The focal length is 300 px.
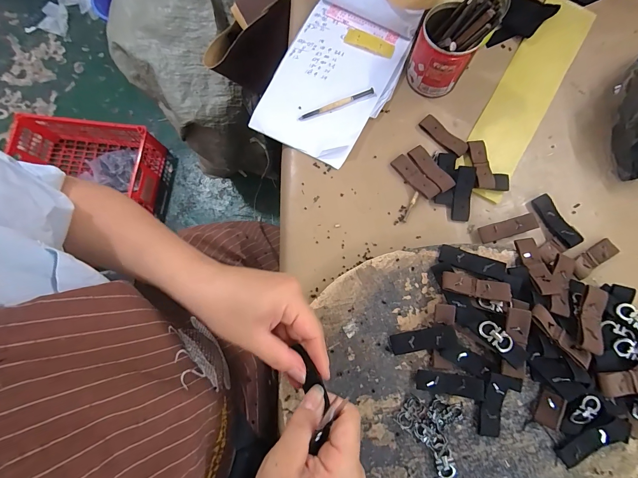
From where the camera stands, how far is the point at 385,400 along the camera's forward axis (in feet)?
0.973

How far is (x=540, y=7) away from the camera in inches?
15.30

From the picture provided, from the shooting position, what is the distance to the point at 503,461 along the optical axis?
11.27 inches

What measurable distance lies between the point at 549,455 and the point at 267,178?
97.6 cm

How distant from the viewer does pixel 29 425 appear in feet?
0.498

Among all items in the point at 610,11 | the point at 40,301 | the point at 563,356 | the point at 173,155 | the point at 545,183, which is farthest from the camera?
the point at 173,155

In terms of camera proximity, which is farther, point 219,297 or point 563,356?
point 563,356

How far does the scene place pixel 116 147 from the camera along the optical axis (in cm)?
116.6

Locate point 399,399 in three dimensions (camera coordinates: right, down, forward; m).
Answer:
(0.080, 0.159, 0.296)

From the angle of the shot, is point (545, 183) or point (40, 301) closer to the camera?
point (40, 301)

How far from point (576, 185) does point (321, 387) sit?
37.0 centimetres

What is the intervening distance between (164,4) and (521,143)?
2.749ft

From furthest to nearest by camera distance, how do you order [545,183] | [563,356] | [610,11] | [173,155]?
1. [173,155]
2. [610,11]
3. [545,183]
4. [563,356]

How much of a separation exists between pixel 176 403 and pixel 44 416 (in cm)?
7.8

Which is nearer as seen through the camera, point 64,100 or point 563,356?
point 563,356

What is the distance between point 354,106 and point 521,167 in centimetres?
21.3

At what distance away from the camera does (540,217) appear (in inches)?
13.45

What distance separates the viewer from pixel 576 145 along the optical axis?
1.187 feet

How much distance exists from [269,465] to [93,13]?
6.138ft

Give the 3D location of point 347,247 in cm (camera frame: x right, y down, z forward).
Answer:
(3.3, 1.0, 33.8)

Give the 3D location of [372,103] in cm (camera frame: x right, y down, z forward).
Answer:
(6.5, -16.6, 36.6)

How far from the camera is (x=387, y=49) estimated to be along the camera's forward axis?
37.6 centimetres

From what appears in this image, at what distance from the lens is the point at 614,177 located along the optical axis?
351 mm
